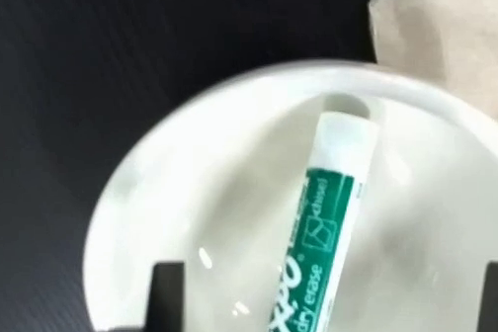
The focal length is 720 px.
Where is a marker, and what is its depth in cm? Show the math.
Location: (316, 265)
Edge pixels: (283, 265), (339, 279)
Apparent span = √((339 - 283)² + (279 - 265)²) = 58 px
True span ≈ 1.5 cm
Distance from the camera = focal length × true span / apparent span = 720 × 1.5 / 58 = 18.6 cm
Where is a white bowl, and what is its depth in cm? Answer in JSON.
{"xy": [430, 275], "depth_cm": 23.7}
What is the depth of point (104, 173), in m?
0.250
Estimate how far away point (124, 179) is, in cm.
18.0
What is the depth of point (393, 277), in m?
0.247
